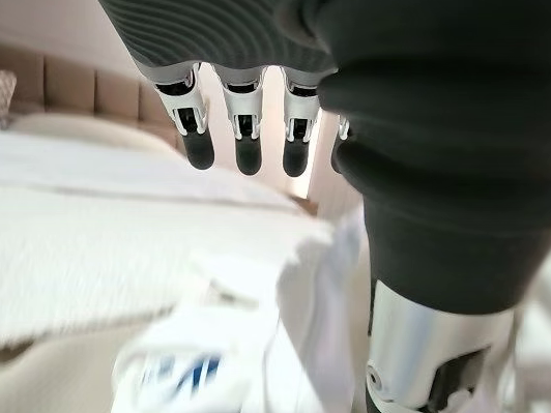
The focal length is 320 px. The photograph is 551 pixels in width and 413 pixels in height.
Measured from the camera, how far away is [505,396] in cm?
13.0

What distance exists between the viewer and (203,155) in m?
0.174

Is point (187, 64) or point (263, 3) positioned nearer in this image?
point (263, 3)

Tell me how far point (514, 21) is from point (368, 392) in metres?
0.083

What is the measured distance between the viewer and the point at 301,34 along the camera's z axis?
0.064 m

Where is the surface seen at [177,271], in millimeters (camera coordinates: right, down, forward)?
(-72, 49, 236)

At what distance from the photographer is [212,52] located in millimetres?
88

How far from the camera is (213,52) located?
8.7cm

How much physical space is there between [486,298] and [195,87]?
12.4 cm

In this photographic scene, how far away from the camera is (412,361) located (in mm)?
69

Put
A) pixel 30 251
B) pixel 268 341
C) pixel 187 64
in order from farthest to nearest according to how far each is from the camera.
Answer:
pixel 30 251 → pixel 268 341 → pixel 187 64

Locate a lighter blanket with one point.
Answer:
(53, 261)

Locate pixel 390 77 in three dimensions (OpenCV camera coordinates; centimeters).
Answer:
(1.7, -1.8, 5.0)

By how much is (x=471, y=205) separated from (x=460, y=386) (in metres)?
0.046

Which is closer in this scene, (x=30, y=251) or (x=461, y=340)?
(x=461, y=340)

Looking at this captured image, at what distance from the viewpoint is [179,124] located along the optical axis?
6.13 inches

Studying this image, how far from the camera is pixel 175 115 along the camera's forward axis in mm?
150
